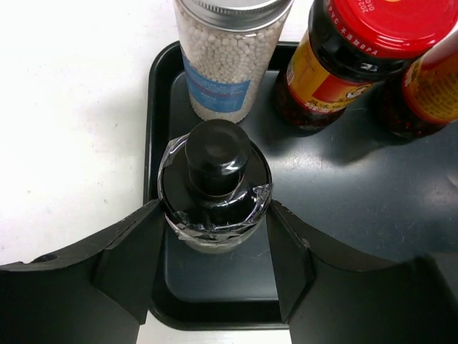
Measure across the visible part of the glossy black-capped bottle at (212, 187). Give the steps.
Physical size ≈ 5.8 cm
Edge pixels: (166, 216), (263, 157)
Size in pixels = √((263 − 166)² + (216 − 157)²) = 114 px
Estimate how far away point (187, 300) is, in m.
0.23
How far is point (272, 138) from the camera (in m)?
0.26
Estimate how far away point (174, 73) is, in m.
0.26
